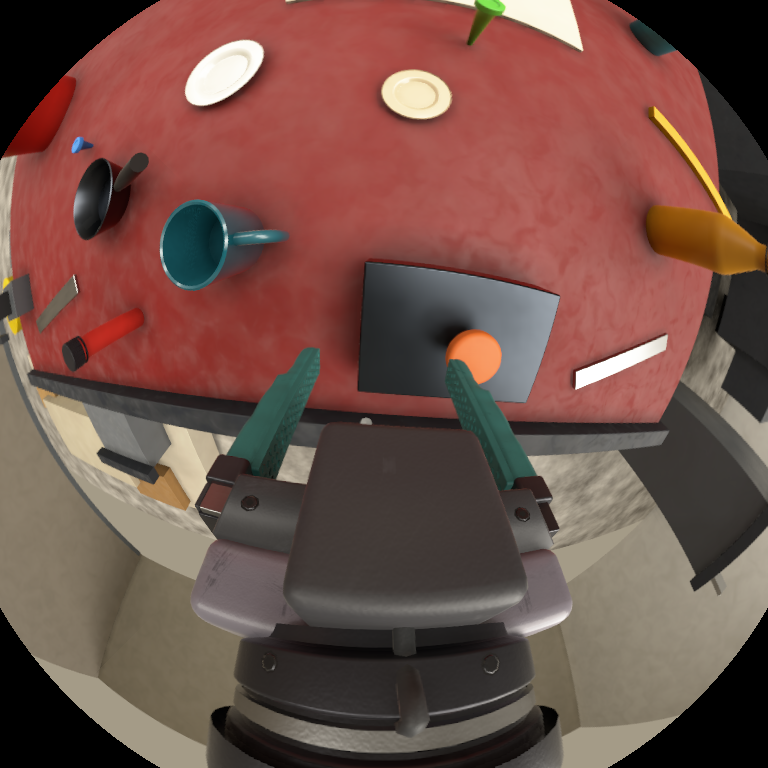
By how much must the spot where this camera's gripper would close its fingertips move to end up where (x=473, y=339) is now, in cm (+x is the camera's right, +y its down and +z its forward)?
(6.4, -2.0, 1.5)

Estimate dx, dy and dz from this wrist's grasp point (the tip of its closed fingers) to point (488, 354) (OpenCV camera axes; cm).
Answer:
(7.8, -1.0, 2.1)

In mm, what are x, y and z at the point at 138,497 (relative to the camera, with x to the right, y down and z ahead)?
(-3054, 1412, 2116)

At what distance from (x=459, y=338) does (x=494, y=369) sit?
3.9 centimetres

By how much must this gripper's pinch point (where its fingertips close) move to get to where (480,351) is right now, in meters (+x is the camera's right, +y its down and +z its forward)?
(0.071, -0.012, 0.020)

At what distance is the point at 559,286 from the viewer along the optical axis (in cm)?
24.2

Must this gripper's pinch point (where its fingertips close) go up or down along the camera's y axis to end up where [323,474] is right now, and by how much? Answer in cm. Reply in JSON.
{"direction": "down", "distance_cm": 2.6}

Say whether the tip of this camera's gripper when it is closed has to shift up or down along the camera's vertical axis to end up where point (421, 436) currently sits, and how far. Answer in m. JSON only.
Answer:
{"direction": "down", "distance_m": 0.022}

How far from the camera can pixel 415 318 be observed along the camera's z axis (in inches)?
8.53

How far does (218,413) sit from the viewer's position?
0.964 feet

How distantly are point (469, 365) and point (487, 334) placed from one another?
0.027 meters

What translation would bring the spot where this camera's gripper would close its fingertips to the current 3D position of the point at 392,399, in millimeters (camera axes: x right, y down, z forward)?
(10, 30, 148)

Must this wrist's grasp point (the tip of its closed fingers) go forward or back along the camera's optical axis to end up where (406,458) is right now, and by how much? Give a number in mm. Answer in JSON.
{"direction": "back", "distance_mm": 125}

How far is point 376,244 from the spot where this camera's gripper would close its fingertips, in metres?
0.135

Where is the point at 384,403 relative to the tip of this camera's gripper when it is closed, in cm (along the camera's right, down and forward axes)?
(0.1, 3.5, 15.1)

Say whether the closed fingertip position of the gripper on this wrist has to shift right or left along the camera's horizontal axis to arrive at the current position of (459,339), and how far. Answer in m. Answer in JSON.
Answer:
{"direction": "right", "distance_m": 0.054}

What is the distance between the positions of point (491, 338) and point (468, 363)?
2.6 centimetres

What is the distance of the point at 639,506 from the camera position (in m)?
2.304

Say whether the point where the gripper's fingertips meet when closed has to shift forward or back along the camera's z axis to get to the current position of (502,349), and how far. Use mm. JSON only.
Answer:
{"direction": "forward", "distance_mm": 61}

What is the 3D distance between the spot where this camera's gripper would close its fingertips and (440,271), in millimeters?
93
